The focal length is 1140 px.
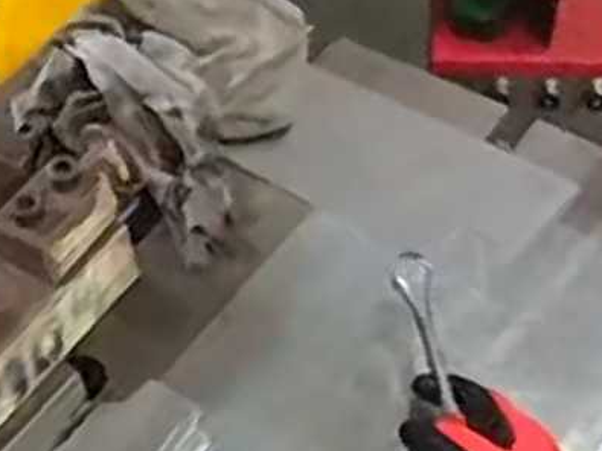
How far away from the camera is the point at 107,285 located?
2.151 feet

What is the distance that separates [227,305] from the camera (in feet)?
2.64

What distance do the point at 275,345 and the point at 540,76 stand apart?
0.67m

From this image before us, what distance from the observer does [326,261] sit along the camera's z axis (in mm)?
833

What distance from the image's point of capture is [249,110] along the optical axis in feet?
2.85

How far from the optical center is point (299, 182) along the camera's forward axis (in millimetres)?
876

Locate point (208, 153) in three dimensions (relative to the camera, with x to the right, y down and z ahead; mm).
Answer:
(-68, -53, 837)

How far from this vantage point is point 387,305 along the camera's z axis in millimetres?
771

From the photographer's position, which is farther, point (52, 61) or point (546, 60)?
point (546, 60)

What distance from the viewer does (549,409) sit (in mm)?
723

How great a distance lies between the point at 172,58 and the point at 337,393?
32.4cm

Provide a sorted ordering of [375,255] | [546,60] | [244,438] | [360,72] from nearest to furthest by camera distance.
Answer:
[244,438] < [375,255] < [360,72] < [546,60]

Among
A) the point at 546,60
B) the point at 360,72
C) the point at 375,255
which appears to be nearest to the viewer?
the point at 375,255

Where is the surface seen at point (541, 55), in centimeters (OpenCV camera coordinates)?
(27.1, -19.1, 129.0)

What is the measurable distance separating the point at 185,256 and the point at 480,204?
0.22m

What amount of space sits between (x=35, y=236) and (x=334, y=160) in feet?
1.07

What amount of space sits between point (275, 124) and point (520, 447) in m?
0.35

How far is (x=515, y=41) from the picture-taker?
1.29m

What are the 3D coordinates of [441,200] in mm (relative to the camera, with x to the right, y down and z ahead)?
(102, -18, 834)

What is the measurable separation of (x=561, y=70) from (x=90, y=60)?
2.127 ft

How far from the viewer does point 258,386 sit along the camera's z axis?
29.32 inches

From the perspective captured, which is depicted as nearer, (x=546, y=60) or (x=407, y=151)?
(x=407, y=151)
